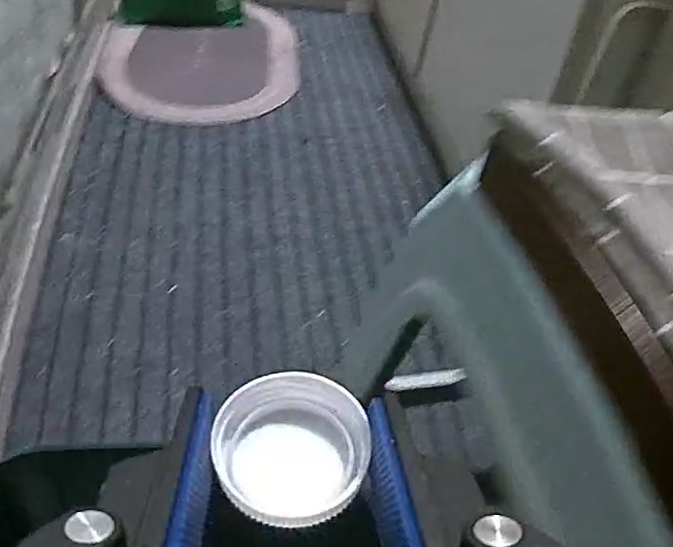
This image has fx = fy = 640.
1. The white plastic cap at (292,465) is it farther from camera than pixel (598,27)?
no
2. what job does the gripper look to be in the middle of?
It seems to be holding or carrying a small round cap, though where it's headed isn't clear.
3. Which object has the greater depth, pixel (190,211) or the oval mat at (197,74)?
oval mat at (197,74)
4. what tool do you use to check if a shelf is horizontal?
A spirit level
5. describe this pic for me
A gripper with blue pads holds a round white cap above a dark ribbed floor covering, with an oval mat further back and a grey-green stool-like piece of furniture on the right.
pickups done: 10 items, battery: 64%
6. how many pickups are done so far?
10 items have been picked up so far.
7. How far is the oval mat at (197,74) located from the white plastic cap at (292,465)? [inches] Roughly is fine.
44
